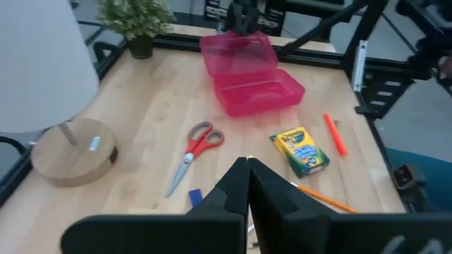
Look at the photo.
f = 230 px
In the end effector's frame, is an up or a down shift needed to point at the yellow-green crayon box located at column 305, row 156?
Down.
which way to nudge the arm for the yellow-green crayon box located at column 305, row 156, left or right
Right.
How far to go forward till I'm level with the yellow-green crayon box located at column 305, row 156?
About 328 mm.
